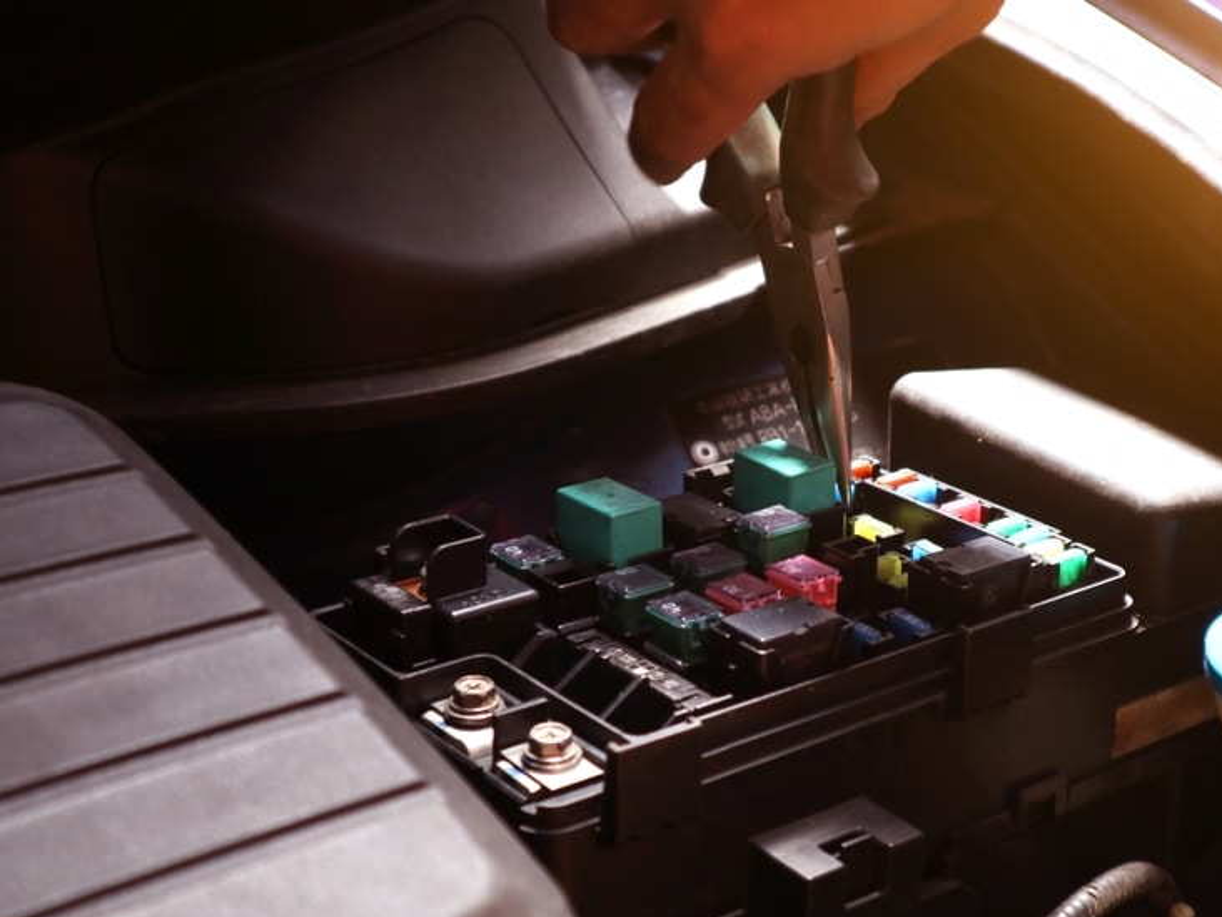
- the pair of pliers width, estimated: 4.6 centimeters
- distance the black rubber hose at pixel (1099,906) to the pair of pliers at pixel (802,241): 19.8 centimeters
